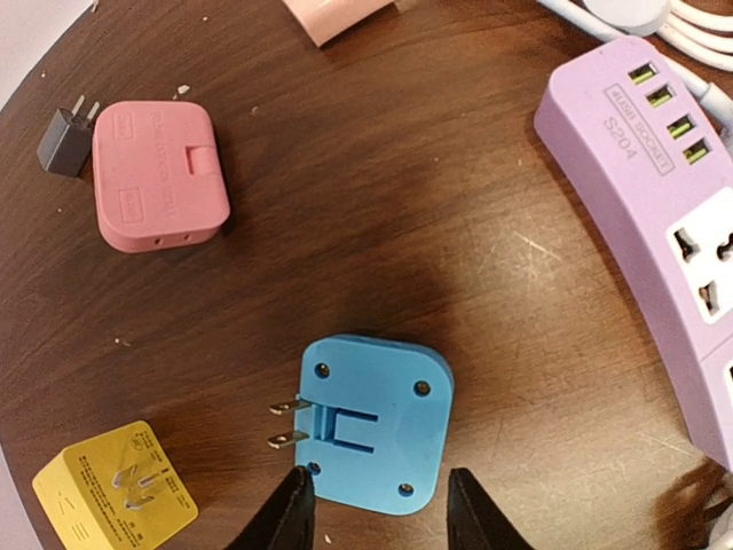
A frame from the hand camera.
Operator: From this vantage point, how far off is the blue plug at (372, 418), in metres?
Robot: Roughly 0.131 metres.
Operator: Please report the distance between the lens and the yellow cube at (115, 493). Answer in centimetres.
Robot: 13.1 centimetres from the camera.
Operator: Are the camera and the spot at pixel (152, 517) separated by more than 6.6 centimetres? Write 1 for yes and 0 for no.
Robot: 1
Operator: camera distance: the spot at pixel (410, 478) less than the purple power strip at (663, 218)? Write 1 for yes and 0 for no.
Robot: 0
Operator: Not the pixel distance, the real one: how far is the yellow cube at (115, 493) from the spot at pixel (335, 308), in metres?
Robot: Straight line: 0.136 metres.
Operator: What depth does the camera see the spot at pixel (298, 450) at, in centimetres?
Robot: It's 13.7 centimetres away.
